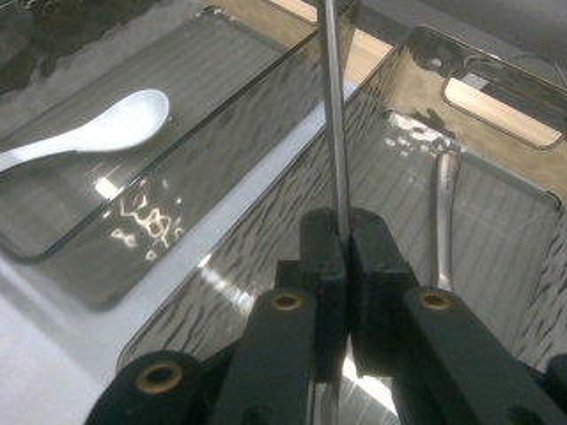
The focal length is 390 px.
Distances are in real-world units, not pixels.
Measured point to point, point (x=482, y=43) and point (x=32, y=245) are sixty-six inches apart.
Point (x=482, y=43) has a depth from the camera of fifty-eight inches.
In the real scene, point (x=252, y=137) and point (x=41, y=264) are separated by five inches, point to point.
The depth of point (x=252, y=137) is ten inches.
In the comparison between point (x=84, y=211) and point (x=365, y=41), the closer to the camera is point (x=84, y=211).
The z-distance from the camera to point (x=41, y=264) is six inches.
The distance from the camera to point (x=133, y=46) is thirteen inches.
